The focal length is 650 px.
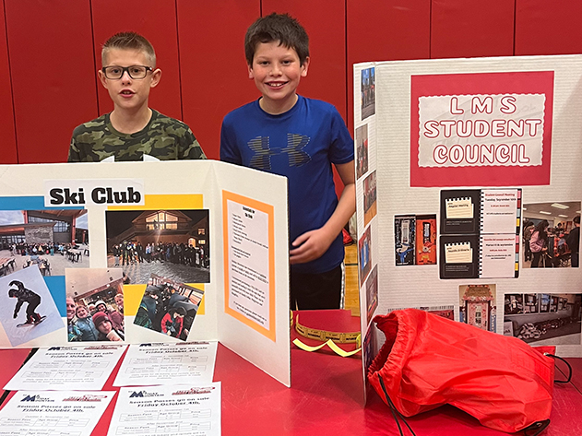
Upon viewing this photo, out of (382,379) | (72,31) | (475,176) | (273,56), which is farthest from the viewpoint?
(72,31)

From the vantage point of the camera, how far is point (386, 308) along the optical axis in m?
1.63

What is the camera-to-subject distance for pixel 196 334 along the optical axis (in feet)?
5.52

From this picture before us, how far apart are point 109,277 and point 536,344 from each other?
108cm

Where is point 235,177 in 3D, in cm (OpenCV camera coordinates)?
(-13, -9, 152)

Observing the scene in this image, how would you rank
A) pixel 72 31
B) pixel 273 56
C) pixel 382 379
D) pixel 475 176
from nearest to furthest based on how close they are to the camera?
pixel 382 379 → pixel 475 176 → pixel 273 56 → pixel 72 31

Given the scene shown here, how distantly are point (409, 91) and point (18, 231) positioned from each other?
102 cm

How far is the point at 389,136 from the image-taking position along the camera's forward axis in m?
1.57

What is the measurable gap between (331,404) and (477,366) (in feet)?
1.03

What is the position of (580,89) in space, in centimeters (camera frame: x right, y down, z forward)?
(67, -30, 154)

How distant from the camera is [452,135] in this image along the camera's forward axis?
1.56 m

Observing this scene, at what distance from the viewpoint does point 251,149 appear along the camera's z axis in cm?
221

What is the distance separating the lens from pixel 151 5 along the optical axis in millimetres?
4928

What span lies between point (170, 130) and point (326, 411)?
131 cm

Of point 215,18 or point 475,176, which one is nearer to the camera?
point 475,176

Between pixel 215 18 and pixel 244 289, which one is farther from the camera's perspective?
pixel 215 18

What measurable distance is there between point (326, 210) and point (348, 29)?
3104 millimetres

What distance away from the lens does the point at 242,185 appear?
150cm

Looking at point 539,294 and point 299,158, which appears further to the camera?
point 299,158

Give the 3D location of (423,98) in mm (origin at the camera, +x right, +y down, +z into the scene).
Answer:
(313, -283, 1548)

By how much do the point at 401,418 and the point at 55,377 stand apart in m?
0.79

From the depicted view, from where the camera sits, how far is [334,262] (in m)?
2.34

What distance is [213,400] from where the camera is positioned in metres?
1.40
